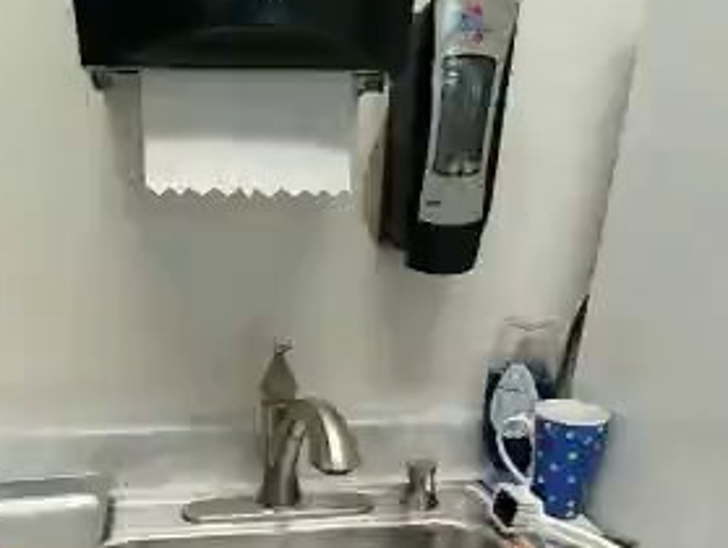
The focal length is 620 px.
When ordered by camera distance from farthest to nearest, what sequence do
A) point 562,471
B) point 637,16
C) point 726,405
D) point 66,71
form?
1. point 637,16
2. point 562,471
3. point 66,71
4. point 726,405

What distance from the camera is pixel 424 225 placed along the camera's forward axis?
790 mm

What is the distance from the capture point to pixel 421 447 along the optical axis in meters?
0.920

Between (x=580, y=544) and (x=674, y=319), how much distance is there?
27.4 centimetres

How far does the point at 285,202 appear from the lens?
0.835 meters

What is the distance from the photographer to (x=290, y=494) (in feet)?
2.516

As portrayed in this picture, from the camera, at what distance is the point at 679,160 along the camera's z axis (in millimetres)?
770

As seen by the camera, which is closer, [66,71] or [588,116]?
[66,71]

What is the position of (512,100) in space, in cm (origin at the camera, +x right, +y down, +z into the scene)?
(17.4, -20.2, 87.9)

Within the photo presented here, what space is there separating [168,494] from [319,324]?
0.320 metres

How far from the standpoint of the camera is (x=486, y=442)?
0.929 metres

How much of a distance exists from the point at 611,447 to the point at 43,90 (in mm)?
807

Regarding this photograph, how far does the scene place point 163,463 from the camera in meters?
0.820

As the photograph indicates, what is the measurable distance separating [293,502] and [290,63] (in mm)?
503

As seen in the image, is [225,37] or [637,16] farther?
[637,16]

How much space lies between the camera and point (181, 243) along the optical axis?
2.641 feet

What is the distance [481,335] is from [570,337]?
0.121 meters

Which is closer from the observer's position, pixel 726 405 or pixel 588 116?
pixel 726 405

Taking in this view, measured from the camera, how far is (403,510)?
0.820 metres

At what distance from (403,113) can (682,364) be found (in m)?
0.414

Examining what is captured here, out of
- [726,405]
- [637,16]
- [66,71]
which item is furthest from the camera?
[637,16]

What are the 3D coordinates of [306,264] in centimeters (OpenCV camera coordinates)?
(-7.9, -1.0, 85.7)

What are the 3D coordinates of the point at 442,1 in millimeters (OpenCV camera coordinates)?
(73, -272, 750)
